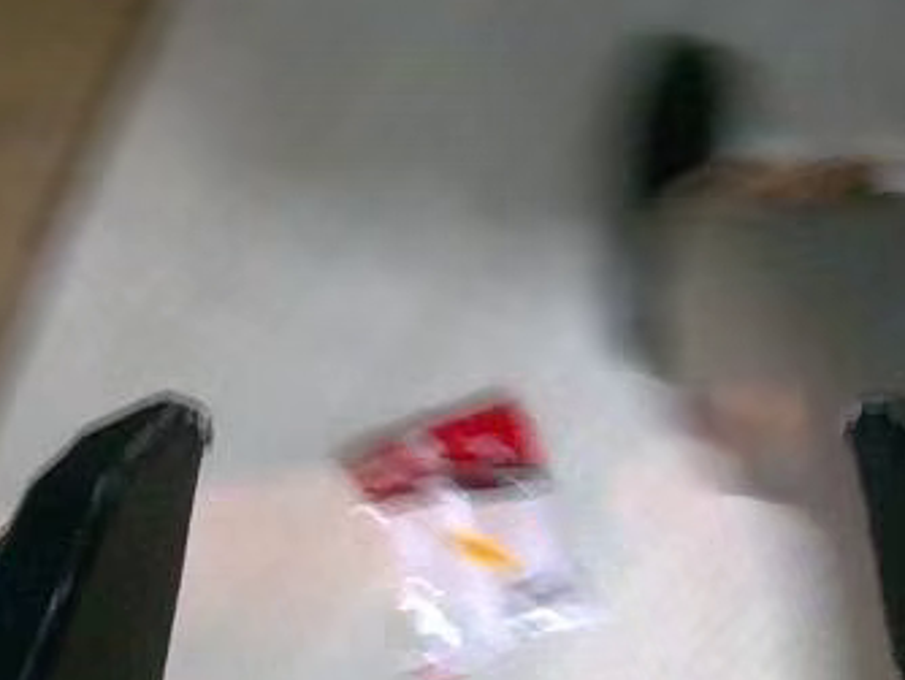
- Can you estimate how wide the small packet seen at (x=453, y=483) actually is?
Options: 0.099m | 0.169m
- 0.099m
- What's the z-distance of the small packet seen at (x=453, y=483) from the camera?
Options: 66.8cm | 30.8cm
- 66.8cm
